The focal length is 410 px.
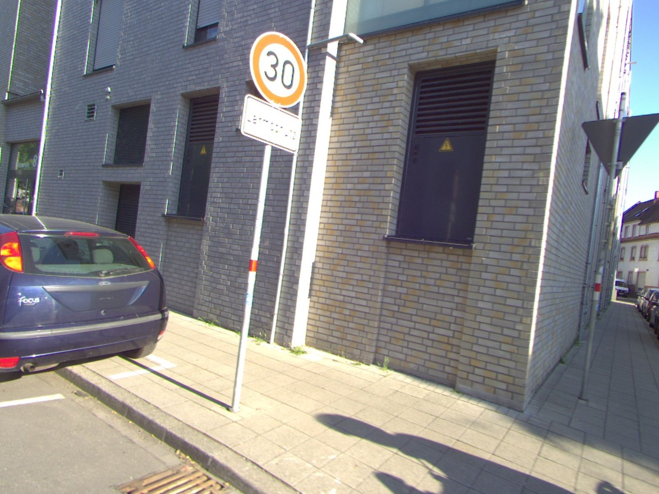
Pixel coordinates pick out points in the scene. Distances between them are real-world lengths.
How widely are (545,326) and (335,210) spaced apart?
314cm

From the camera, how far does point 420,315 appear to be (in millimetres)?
5061

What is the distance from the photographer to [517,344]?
432 centimetres

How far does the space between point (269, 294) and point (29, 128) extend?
10.5 meters

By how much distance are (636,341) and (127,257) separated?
12.6m

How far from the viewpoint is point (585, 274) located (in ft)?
30.4

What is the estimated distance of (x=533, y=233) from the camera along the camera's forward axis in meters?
4.32

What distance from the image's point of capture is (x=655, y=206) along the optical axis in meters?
56.6

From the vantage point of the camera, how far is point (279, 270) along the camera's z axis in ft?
19.7

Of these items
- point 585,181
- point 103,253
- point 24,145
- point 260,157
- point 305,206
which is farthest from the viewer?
point 24,145

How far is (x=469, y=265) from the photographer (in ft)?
15.7

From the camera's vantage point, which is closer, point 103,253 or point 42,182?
point 103,253

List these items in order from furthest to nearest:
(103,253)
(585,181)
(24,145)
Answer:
(24,145) > (585,181) > (103,253)

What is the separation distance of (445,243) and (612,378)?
376 centimetres

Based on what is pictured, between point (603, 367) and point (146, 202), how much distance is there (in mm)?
8991

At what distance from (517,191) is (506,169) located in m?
0.28

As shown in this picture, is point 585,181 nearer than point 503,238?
No

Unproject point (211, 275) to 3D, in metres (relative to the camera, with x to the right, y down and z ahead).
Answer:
(-1.96, 0.46, 6.86)

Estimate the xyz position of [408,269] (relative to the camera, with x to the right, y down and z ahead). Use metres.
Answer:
(1.02, 0.28, 5.23)

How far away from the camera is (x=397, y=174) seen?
5.40 m

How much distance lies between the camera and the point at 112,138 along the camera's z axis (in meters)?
9.36

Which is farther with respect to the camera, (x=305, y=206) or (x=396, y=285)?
(x=305, y=206)

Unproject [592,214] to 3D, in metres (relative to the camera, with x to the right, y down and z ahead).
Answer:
(6.16, -0.73, 9.30)
